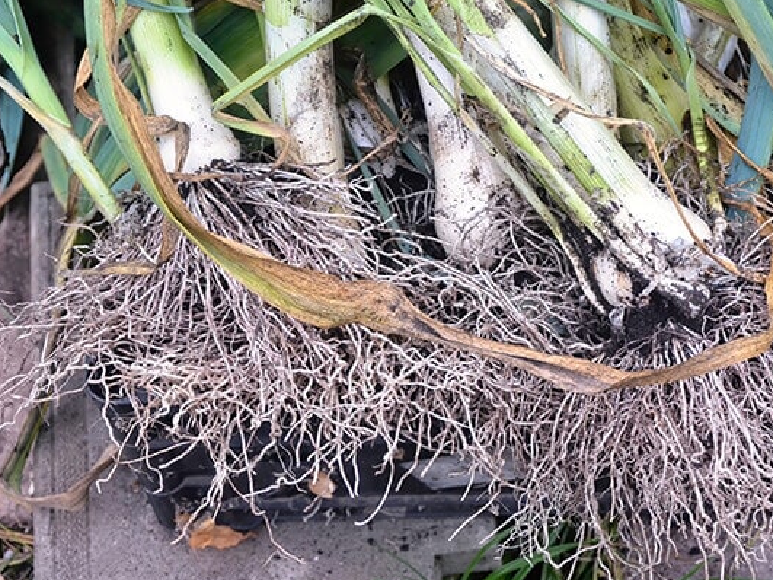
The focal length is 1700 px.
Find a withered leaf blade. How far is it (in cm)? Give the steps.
Location: (371, 298)
Opposite edges: (104, 111), (738, 362)
Size in the image = sqrt((738 - 104)^2 + (362 - 111)^2) = 682 px
Real size ≈ 31.8 cm
Distance = focal length * real size / size in the image = 1700 * 31.8 / 682 = 79.3 cm
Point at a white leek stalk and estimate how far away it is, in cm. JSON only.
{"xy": [581, 152], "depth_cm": 82.0}
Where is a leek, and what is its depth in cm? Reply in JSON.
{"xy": [155, 32], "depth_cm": 85.9}
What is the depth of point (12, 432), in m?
1.077
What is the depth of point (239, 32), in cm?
89.8
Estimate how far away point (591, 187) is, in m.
0.823
